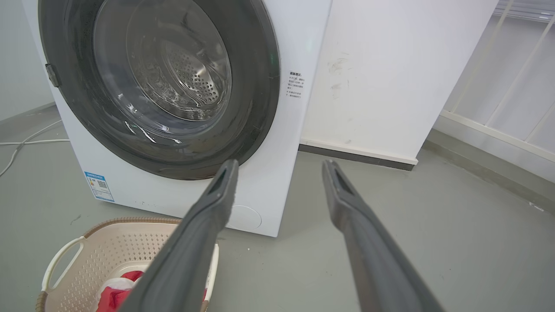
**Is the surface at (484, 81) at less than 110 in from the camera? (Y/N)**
Y.

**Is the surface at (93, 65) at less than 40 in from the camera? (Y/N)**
Y.

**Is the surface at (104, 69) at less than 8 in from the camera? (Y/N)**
N.

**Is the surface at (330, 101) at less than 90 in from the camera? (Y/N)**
Y.

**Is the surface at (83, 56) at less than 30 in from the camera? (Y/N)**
Y.

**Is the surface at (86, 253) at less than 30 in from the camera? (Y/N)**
Y.

